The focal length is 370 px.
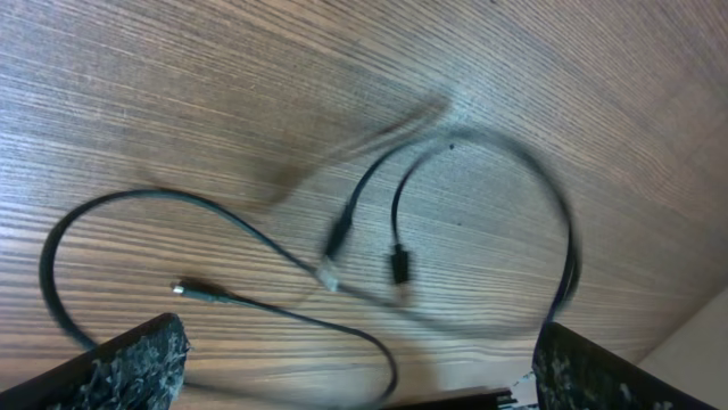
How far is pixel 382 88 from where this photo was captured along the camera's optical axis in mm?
207

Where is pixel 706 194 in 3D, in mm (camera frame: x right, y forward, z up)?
(393, 419, 14)

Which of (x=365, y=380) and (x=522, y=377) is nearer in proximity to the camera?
(x=365, y=380)

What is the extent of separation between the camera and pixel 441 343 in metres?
0.40

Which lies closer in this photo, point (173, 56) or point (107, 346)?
point (107, 346)

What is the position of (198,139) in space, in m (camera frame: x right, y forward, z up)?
(-0.085, 0.188, 0.034)

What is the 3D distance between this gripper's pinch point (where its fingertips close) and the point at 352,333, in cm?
24.8

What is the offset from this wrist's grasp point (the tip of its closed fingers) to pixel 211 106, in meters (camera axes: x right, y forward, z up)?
(-0.075, 0.086, 0.083)

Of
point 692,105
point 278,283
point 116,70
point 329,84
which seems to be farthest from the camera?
point 692,105

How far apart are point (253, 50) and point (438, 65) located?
10.3 cm

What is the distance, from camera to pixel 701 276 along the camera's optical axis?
572mm

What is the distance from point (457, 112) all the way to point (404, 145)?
0.131 ft

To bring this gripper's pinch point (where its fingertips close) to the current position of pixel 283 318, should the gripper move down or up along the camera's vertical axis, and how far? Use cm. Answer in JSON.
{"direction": "down", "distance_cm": 5.4}

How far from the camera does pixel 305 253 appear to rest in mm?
256

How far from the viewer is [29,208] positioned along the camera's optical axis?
0.584 feet

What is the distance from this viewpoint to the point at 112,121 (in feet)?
0.56

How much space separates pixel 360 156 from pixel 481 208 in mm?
123

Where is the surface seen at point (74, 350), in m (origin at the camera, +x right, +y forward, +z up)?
(-0.186, 0.234, -0.092)

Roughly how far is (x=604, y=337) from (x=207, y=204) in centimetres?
62.9

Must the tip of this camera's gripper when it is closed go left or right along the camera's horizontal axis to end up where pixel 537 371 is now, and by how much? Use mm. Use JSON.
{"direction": "right", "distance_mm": 46}

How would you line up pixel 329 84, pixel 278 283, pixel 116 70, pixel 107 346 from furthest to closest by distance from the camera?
pixel 278 283, pixel 329 84, pixel 116 70, pixel 107 346

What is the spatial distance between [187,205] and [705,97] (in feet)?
1.38

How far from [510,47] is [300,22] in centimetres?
12.7

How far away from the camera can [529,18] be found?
0.21m

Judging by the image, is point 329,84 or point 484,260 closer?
point 329,84

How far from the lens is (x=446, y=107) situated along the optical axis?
0.752 feet

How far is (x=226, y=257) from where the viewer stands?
0.24m
